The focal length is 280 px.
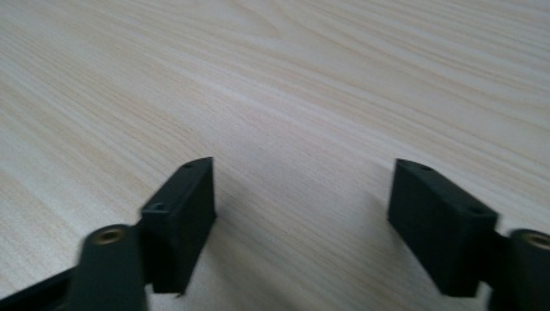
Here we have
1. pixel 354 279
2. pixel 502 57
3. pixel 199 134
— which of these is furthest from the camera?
pixel 502 57

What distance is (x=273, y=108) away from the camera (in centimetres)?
13.1

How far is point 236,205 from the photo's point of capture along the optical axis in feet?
0.355

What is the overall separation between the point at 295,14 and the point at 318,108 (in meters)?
0.070

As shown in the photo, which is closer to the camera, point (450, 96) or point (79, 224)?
point (79, 224)

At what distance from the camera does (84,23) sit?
16.3cm

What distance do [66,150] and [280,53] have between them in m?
0.110

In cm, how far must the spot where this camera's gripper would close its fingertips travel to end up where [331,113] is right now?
3.6

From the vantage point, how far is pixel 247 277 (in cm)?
9.5

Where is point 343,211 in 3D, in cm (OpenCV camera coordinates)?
(2.6, 2.1, 10.7)

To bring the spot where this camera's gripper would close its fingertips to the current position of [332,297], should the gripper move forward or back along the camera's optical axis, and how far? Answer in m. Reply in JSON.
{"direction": "back", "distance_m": 0.020}

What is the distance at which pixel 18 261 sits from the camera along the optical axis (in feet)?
0.323

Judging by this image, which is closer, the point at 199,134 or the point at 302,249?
the point at 302,249

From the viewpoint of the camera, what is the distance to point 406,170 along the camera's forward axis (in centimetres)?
8.1

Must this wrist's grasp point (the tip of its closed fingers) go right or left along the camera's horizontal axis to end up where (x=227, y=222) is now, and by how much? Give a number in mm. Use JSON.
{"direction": "left", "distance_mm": 26}

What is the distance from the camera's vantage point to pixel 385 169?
0.115 m

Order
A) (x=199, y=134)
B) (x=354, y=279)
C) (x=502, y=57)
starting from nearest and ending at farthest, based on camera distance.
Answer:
1. (x=354, y=279)
2. (x=199, y=134)
3. (x=502, y=57)

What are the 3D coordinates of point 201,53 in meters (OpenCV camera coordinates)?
(-0.039, -0.054, 0.150)

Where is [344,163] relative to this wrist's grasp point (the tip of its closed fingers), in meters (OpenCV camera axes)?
(0.020, -0.003, 0.004)

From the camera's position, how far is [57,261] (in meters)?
0.098

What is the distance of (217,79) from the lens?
0.140m

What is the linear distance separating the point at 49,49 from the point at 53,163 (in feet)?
0.248

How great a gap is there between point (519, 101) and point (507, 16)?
0.067 meters

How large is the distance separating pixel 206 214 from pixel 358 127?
0.078 meters

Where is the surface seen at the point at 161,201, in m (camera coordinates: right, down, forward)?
(-0.025, 0.010, 0.063)

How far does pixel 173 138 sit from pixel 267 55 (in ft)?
0.217

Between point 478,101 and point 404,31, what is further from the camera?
point 404,31
